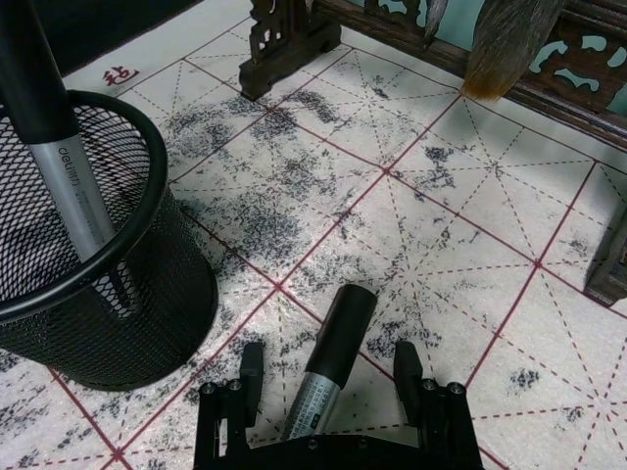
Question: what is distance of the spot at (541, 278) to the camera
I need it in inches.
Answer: roughly 7.9 in

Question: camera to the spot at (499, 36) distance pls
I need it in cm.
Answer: roughly 16.1 cm

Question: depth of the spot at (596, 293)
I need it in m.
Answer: roughly 0.192 m

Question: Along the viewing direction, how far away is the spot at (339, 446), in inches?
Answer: roughly 4.0 in

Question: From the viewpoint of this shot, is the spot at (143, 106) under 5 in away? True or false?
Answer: false

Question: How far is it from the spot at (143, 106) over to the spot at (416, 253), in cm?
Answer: roughly 21.6 cm

